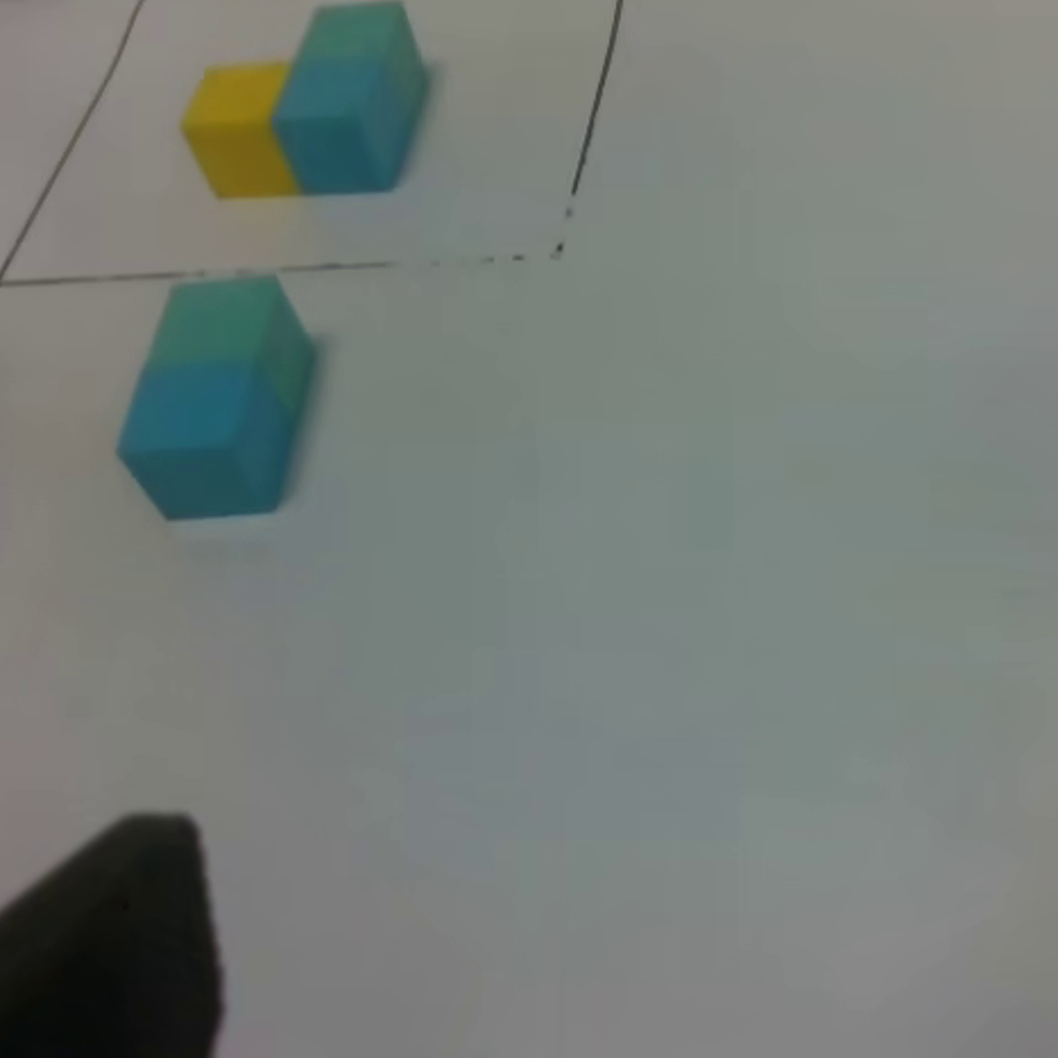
1. need width of the sky-blue cube at column 209, row 429
[a] 6.0 cm [b] 3.8 cm [c] 9.4 cm
[a]
2. hey which is further back, the sky-blue cube at column 209, row 429 or the yellow cube at column 227, row 130
[a] the yellow cube [b] the sky-blue cube
[a]
3. At what distance from the camera does the blue cube at column 350, row 107 appear?
[a] 39.6 cm [b] 27.6 cm [c] 81.8 cm [d] 56.9 cm
[d]
